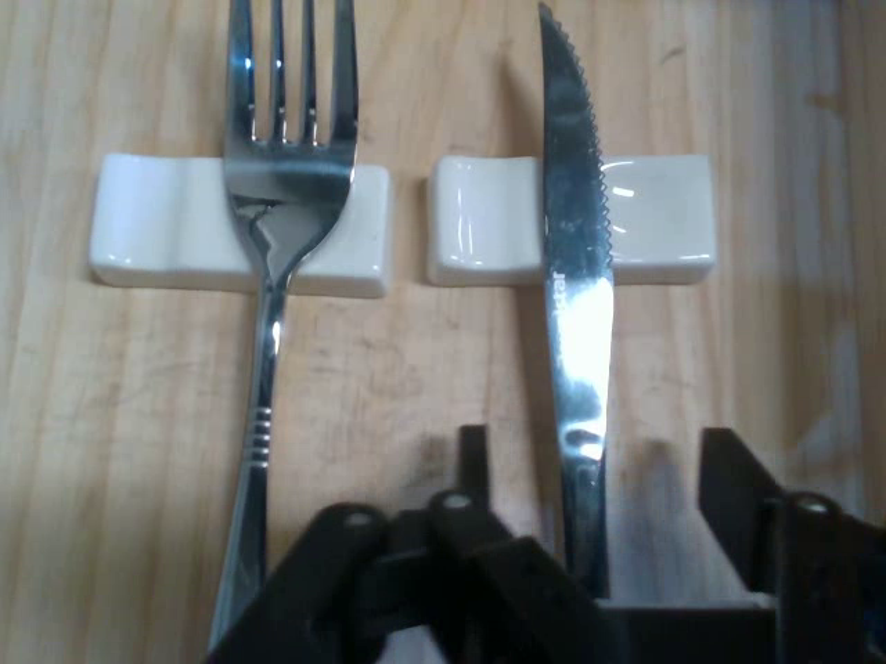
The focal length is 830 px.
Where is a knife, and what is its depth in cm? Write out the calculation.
Position in the image: (576, 215)
Opposite edges: (545, 301), (612, 298)
Span in pixels = √((612 − 545)² + (301 − 298)²) = 67 px
Real span ≈ 1.7 cm
Depth = focal length × real span ÷ span in pixels = 830 × 1.7 ÷ 67 = 21.1 cm
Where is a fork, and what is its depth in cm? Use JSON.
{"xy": [287, 187], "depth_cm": 21.1}
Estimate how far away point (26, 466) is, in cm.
21.5
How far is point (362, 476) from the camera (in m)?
0.218
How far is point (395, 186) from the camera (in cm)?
23.6
